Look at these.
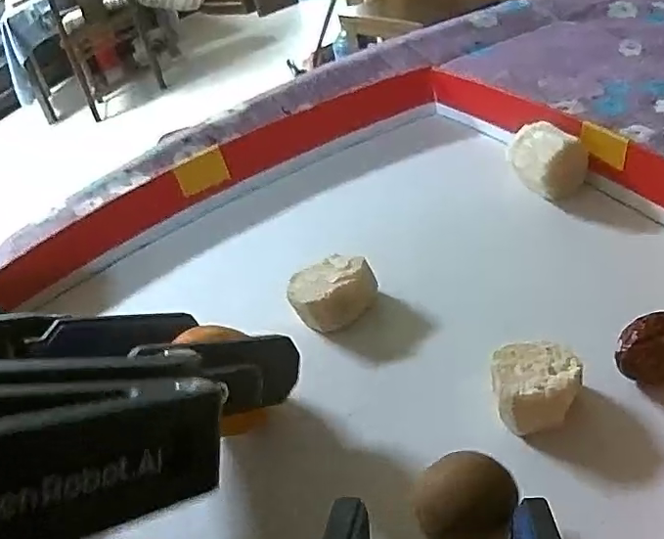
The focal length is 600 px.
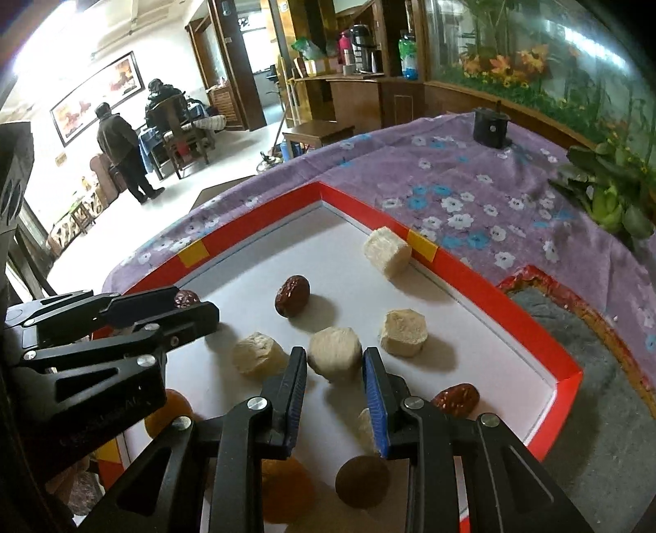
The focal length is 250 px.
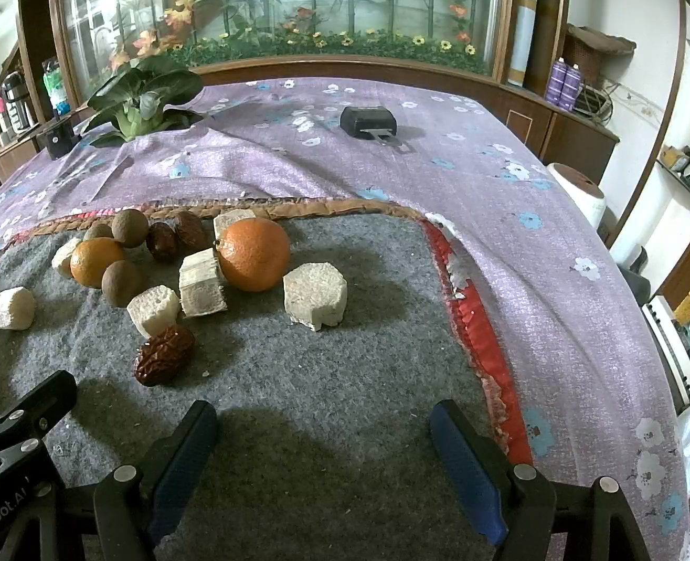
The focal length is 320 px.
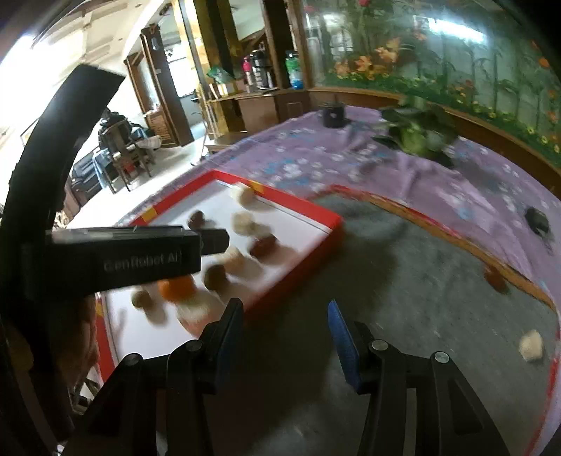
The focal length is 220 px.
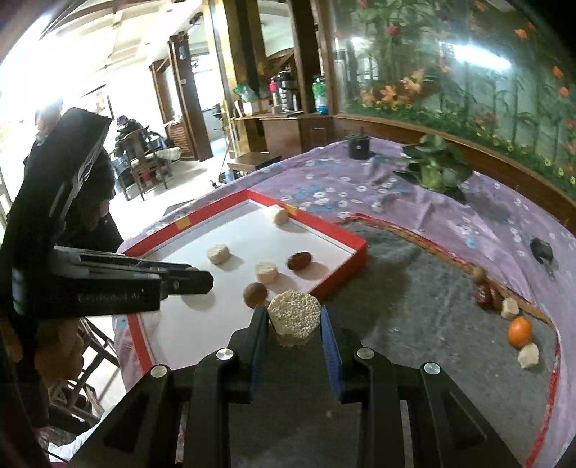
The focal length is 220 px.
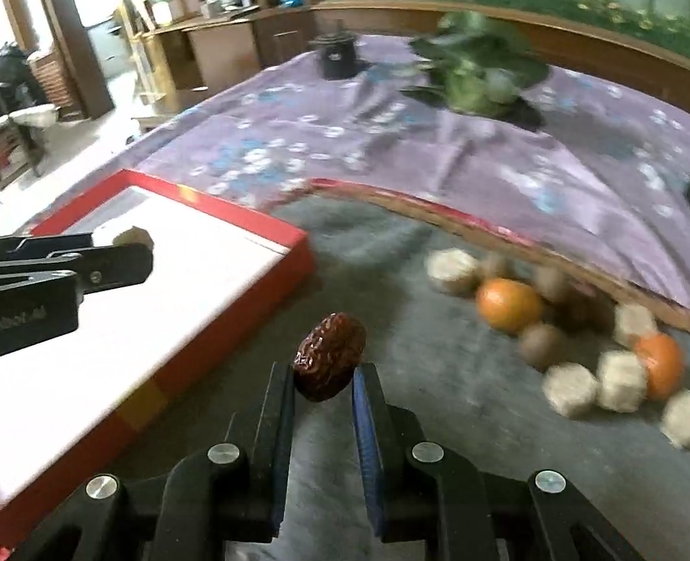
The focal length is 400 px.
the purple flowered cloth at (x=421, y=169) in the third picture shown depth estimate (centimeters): 26.7
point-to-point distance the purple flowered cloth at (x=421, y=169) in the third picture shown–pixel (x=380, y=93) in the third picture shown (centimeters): 28.5
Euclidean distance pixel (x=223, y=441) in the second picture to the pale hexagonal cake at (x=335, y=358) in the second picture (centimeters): 6.5
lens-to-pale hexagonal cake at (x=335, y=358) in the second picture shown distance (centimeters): 11.3
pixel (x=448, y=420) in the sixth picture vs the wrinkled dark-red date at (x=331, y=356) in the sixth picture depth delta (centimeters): 5.8
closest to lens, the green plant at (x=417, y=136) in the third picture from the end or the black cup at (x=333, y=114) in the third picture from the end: green plant
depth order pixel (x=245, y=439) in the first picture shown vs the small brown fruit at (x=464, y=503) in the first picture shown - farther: pixel (x=245, y=439) in the first picture shown
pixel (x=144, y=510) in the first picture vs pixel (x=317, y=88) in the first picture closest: pixel (x=144, y=510) in the first picture
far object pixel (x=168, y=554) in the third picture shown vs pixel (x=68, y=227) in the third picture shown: pixel (x=68, y=227) in the third picture shown
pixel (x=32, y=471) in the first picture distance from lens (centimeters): 6.7
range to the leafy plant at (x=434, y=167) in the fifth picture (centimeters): 34.4
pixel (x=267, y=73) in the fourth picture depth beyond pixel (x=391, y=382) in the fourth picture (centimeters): 128.3
